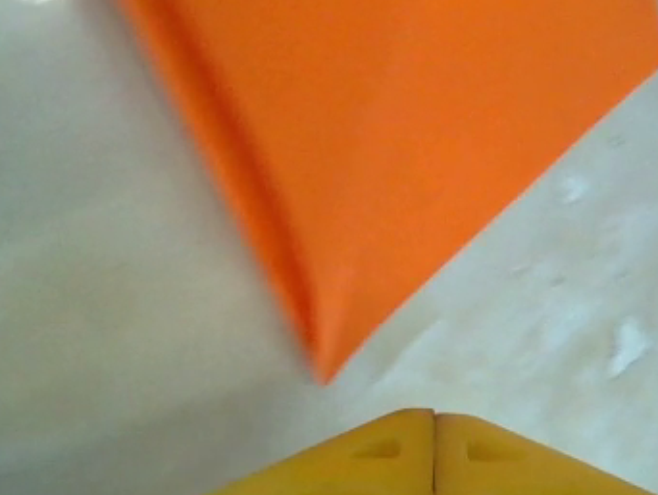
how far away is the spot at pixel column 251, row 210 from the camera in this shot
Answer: Roughly 97 mm
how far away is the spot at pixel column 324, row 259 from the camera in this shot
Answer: Roughly 105 mm
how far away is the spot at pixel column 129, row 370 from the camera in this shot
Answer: Roughly 93 mm
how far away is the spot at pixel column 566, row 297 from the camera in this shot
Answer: Roughly 141 mm
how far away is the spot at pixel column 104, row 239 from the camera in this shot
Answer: Roughly 88 mm
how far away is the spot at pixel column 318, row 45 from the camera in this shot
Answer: Roughly 98 mm
